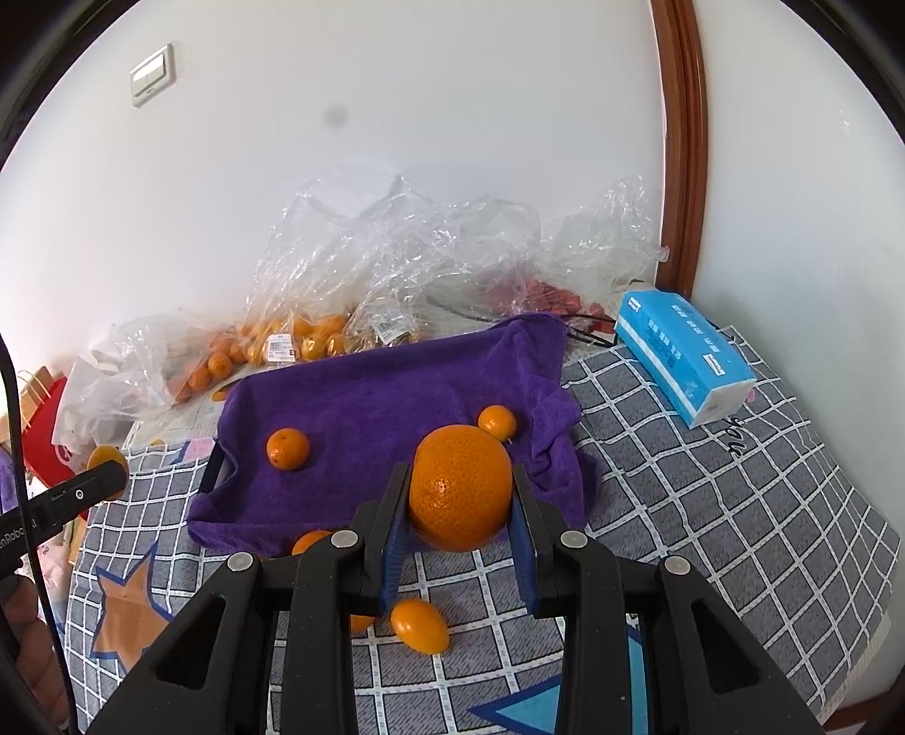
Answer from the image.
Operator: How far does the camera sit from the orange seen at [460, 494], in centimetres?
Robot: 9.4 centimetres
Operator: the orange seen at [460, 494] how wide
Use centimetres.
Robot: 3.1 centimetres
